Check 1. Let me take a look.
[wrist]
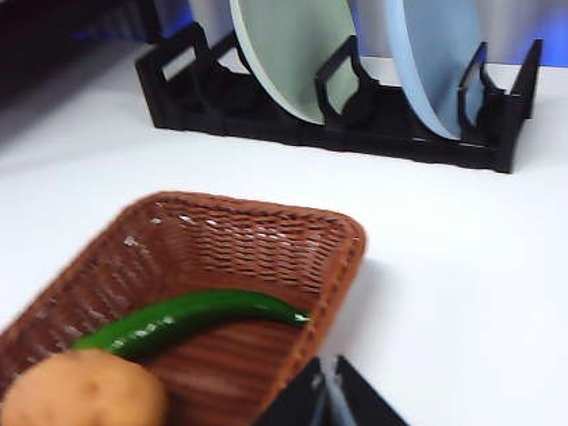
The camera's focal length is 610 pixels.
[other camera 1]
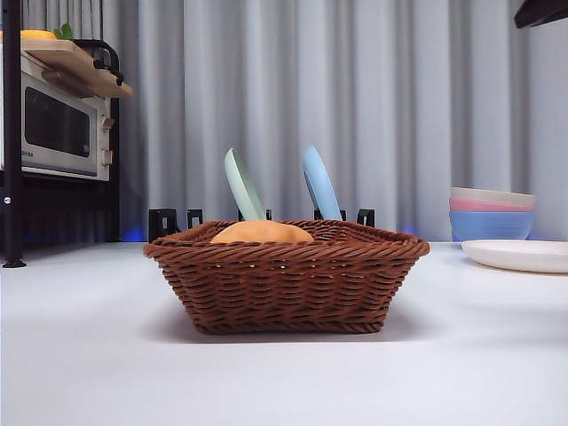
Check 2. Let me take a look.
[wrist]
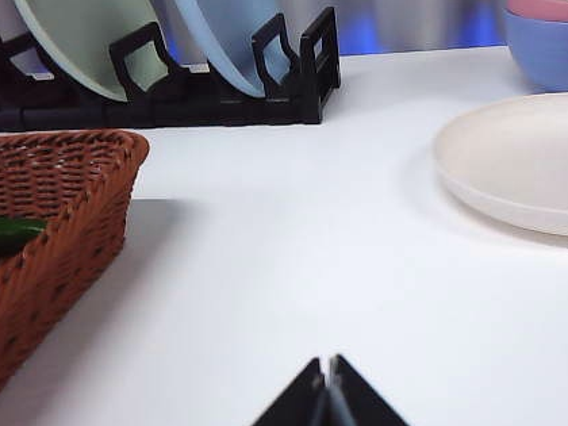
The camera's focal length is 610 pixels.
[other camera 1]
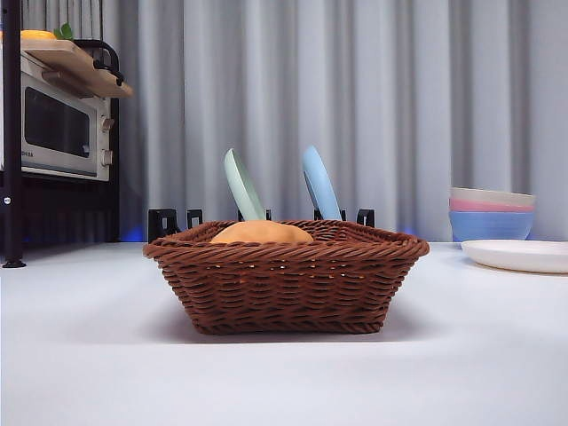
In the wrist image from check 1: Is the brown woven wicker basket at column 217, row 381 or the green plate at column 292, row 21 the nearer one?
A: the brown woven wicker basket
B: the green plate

A

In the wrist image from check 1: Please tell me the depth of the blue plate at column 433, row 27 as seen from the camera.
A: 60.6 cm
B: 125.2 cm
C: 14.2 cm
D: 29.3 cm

A

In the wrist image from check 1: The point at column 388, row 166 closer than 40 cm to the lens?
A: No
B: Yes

A

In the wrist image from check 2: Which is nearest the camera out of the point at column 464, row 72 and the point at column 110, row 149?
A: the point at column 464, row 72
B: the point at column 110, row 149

B

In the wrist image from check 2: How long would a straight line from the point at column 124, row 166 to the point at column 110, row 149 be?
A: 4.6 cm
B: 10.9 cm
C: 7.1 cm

A

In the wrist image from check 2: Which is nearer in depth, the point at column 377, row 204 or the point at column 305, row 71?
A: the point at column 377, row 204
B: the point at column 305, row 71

A

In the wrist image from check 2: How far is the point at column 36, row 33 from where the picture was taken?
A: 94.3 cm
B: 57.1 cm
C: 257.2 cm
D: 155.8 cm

B

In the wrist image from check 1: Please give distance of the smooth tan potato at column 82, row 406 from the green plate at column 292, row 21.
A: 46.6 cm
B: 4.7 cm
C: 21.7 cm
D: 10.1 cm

A

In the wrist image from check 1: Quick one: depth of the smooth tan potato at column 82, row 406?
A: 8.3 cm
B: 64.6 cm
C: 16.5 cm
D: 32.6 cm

D

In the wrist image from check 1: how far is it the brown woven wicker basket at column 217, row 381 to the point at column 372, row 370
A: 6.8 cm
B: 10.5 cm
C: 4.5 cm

B

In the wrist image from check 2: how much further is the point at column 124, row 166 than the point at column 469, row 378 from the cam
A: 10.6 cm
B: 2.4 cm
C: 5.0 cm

A

